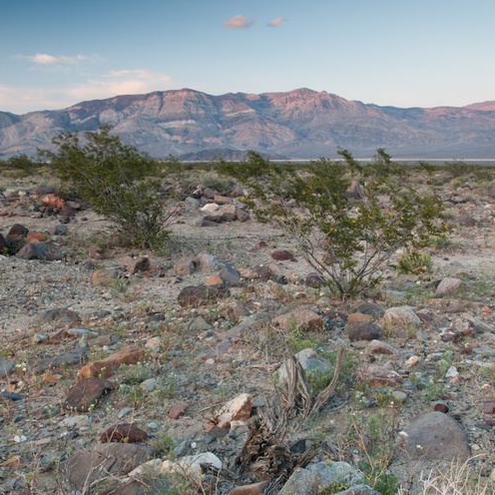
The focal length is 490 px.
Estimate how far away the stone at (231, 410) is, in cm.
371.2
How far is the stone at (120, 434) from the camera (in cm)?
336.3
